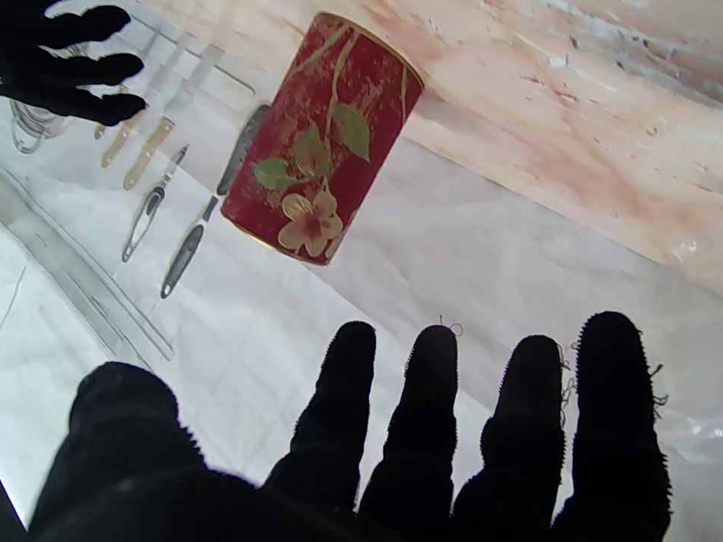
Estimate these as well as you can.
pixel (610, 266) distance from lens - 454 mm
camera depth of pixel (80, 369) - 763 mm
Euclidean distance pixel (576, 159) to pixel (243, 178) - 245 mm
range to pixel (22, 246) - 889 mm
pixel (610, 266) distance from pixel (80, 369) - 859 mm
